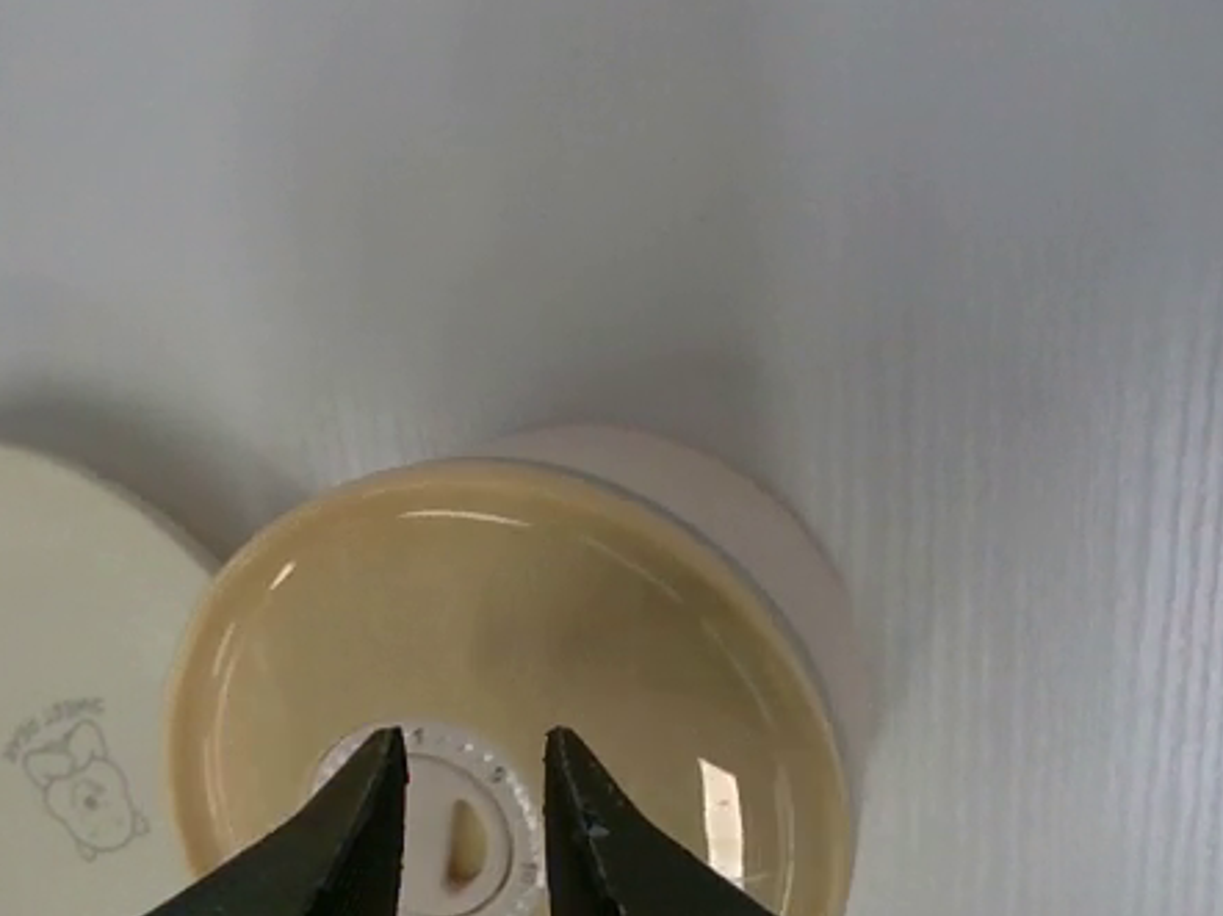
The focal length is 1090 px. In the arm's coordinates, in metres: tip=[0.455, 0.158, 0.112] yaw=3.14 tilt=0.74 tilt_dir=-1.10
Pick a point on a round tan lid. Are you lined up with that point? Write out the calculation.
Round tan lid: pixel (480, 604)
Going straight down, the gripper lands at: (510, 710)
Gap right in the picture ≈ -0.004 m
Gap up in the picture ≈ 0.016 m
Picture right, in the arm's axes = (cos(yaw), sin(yaw)) = (cos(3.14), sin(3.14)) = (-1.000, 0.002)
Picture up, in the arm's axes = (-sin(yaw), cos(yaw)) = (-0.002, -1.000)
Move = gap right × picture right + gap up × picture up = -0.004 × (-1.000, 0.002) + 0.016 × (-0.002, -1.000) = (0.004, -0.016) m
New position = tip + move = (0.455, 0.158) + (0.004, -0.016) = (0.459, 0.142) m
Length of the move = √(0.004² + (-0.016)²) = 0.016 m
Lined up (within 0.02 m)? 0.016 < 0.02, so yes
